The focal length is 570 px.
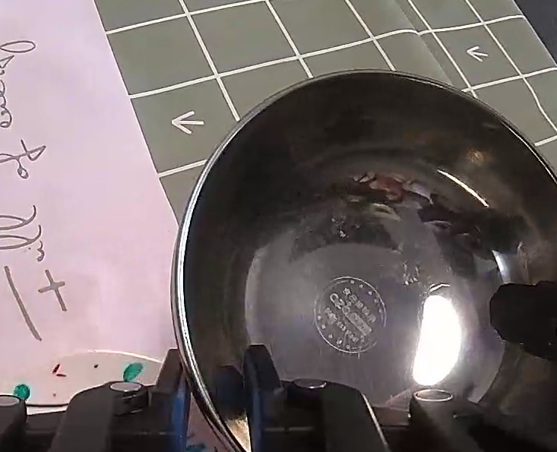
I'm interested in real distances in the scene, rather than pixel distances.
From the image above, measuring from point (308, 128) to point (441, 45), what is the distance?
22.1 centimetres

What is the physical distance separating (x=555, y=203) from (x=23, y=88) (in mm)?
253

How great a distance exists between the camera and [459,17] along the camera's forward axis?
360 mm

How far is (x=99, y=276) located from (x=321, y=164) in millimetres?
123

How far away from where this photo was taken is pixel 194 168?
0.893 feet

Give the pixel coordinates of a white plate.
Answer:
(99, 371)

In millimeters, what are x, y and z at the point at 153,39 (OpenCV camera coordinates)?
(-68, -104, 299)

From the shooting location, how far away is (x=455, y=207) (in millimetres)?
176

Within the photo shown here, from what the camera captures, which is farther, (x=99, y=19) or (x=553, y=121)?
(x=553, y=121)

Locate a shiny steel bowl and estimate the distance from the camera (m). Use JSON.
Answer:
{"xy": [372, 242], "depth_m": 0.175}

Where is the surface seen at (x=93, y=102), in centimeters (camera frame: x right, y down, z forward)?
(-9.4, -6.3, 27.5)

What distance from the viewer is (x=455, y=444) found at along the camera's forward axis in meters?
0.079

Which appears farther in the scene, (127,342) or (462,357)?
(127,342)

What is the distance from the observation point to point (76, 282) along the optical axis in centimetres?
23.7

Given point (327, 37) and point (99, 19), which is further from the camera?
point (327, 37)

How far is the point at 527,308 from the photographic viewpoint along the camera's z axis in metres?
0.158

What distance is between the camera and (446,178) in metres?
0.175

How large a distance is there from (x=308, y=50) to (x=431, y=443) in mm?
269

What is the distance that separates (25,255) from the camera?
237mm
